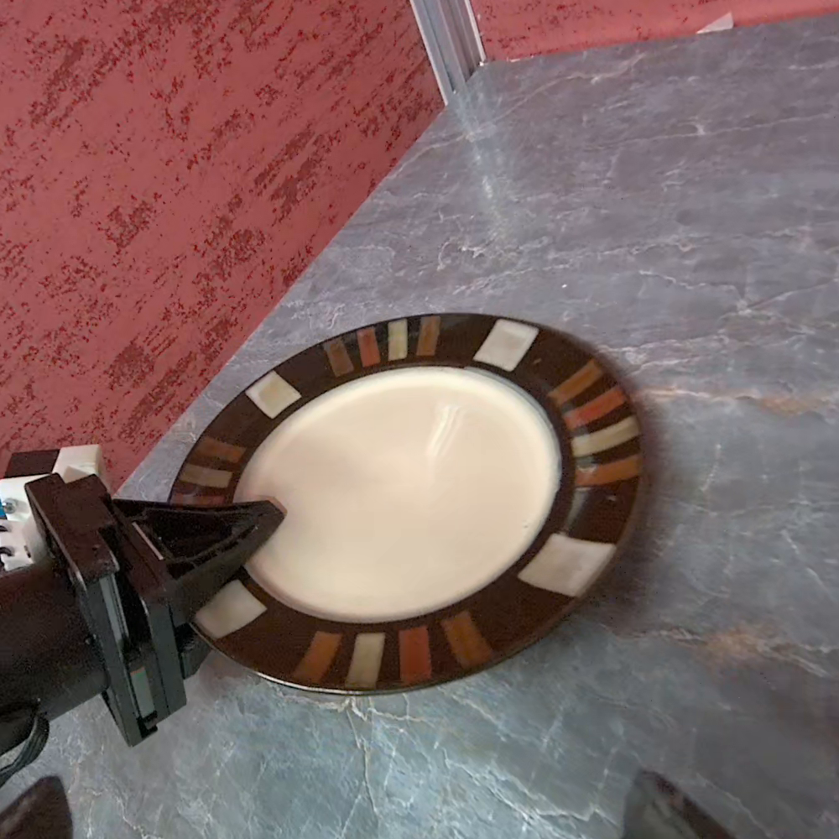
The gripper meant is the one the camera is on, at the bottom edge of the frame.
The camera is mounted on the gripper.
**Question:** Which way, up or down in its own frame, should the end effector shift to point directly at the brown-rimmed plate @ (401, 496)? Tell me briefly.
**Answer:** Go down.

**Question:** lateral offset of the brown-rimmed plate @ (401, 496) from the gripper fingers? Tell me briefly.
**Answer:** Roughly 35mm to the right.

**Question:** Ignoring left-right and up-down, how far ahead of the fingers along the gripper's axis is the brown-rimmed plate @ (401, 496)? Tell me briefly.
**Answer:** 187mm ahead.

